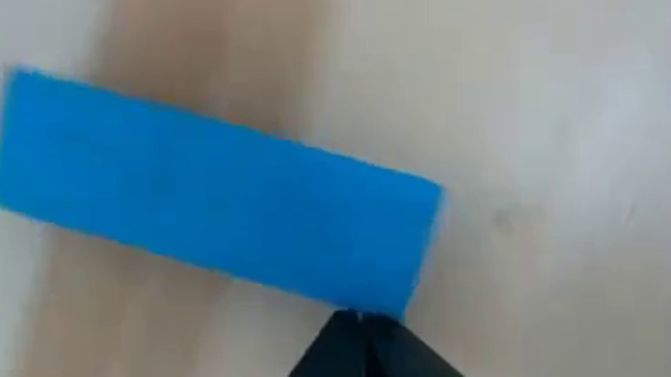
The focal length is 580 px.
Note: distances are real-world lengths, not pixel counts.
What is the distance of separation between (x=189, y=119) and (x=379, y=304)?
4.4cm

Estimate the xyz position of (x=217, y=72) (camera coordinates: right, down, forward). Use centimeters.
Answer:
(-2.3, -2.3, 11.5)

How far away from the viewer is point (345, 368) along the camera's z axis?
0.078 metres

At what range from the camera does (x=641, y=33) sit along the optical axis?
0.362 ft

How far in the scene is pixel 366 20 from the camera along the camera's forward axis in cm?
11.3

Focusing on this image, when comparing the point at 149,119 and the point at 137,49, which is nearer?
the point at 149,119

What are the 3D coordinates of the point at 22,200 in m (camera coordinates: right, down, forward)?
(-0.053, 0.002, 0.096)

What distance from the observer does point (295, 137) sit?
11.5 cm

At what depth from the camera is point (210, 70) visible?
4.55 inches

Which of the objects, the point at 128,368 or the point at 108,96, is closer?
the point at 108,96

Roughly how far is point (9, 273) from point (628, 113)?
12.8 cm

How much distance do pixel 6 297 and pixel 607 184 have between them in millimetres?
125

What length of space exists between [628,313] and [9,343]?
0.128m

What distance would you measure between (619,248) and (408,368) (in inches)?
2.23

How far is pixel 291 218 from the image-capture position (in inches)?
3.71

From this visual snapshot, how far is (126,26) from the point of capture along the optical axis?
0.116 m

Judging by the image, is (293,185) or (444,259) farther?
(444,259)

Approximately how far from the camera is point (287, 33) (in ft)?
0.375

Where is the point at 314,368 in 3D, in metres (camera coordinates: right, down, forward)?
(-0.003, 0.024, 0.077)

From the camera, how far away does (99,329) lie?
119 mm

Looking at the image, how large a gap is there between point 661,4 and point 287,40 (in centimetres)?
6.7
